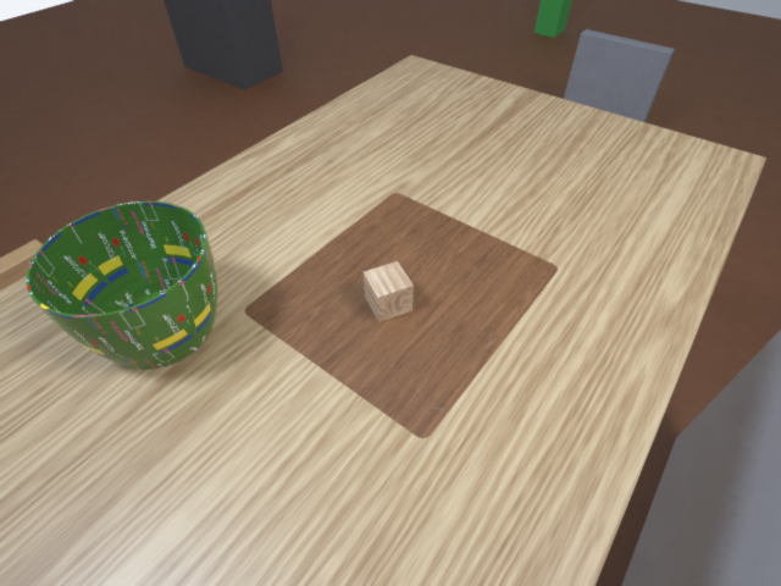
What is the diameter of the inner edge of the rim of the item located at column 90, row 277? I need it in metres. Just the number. 0.164
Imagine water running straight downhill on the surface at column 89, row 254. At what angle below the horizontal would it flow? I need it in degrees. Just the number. 83
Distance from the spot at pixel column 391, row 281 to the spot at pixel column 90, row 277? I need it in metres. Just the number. 0.345
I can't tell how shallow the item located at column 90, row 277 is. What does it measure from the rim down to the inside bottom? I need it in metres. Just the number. 0.118
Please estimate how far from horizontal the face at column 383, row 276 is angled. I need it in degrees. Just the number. 0
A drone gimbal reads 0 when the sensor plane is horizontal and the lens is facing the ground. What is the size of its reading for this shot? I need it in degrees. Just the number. 42
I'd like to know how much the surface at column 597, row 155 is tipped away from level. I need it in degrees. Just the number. 0
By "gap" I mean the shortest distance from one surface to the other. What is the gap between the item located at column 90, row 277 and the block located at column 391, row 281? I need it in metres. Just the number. 0.165
